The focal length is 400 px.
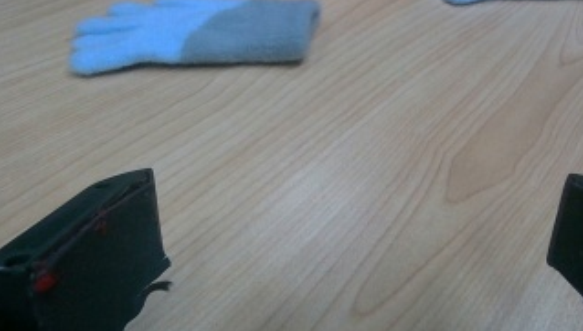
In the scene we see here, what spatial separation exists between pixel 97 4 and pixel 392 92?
0.674 feet

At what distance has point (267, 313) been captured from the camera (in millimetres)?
123

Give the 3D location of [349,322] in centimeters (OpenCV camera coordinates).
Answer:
(1.8, 4.8, 11.9)

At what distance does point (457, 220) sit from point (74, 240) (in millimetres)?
124

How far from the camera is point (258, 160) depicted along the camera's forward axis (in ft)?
0.550

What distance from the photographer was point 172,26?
22.5 centimetres

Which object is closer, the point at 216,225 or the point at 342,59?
the point at 216,225

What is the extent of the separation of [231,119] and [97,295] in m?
0.123

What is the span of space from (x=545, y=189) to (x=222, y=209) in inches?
5.01

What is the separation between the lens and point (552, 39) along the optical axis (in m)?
0.228

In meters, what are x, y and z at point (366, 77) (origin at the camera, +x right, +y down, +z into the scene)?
(0.039, -0.046, 0.206)

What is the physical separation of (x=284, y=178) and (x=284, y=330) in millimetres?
61

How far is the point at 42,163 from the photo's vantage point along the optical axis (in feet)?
0.561

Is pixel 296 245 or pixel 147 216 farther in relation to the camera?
pixel 296 245

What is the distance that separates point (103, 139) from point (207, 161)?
0.050 m

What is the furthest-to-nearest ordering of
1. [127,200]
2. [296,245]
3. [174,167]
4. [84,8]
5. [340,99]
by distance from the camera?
[84,8], [340,99], [174,167], [296,245], [127,200]

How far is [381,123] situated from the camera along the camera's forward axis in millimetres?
181

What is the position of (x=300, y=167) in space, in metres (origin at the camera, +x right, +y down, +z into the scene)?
(0.004, 0.001, 0.164)

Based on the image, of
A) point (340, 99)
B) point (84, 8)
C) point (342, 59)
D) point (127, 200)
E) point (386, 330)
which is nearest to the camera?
point (127, 200)

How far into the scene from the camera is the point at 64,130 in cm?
18.5

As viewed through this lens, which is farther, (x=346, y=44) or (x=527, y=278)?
(x=346, y=44)

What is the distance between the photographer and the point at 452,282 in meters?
0.126

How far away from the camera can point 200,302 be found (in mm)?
126
